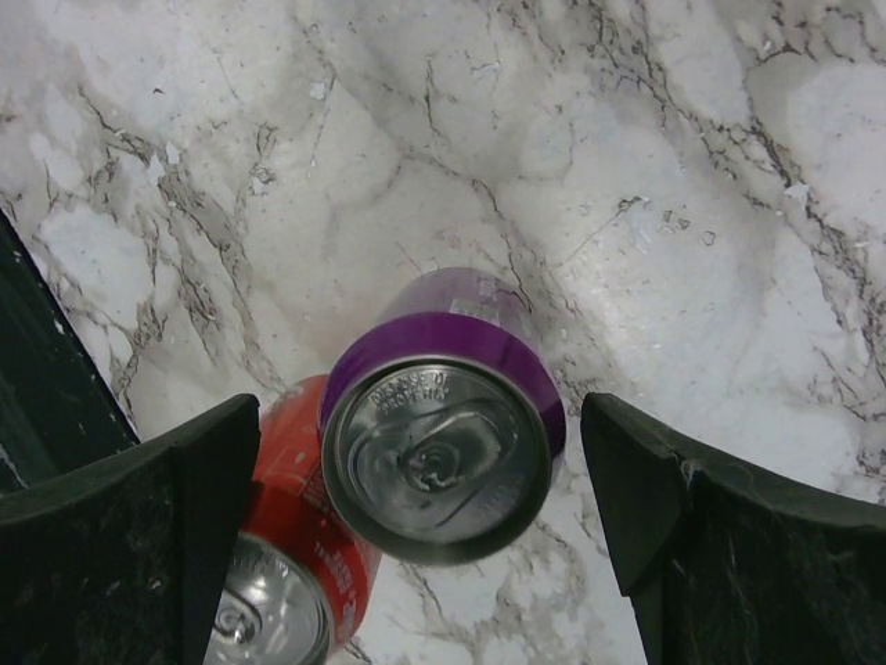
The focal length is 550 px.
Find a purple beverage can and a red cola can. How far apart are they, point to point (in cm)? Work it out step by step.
Purple beverage can: at (445, 416), depth: about 12.4 cm
Red cola can: at (294, 601), depth: about 13.7 cm
Difference across the image: about 6.2 cm
Depth difference = 13.7 - 12.4 = 1.3 cm
Distance = sqrt(difference across the image^2 + depth difference^2) = sqrt(6.2^2 + 1.3^2) = 6.3 cm
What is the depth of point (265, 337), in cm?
24.3
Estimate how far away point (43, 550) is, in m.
0.066
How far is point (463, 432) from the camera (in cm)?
12.5
